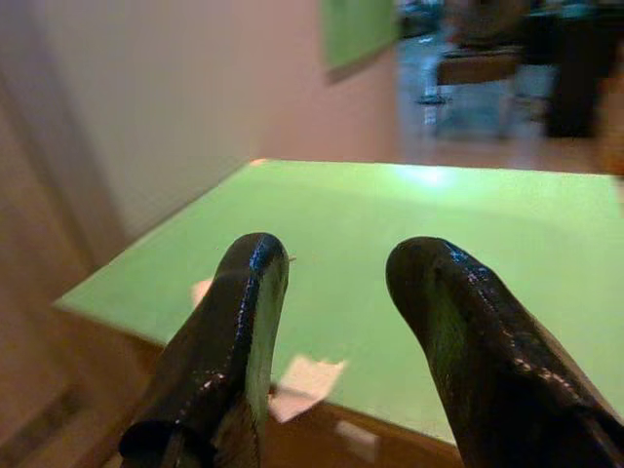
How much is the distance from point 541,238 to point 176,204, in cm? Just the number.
53.4

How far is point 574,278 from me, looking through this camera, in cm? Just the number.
38.0

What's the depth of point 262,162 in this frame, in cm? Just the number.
79.5

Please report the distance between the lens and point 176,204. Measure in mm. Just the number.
662

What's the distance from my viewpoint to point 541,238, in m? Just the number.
0.441

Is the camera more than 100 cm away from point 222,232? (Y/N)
N

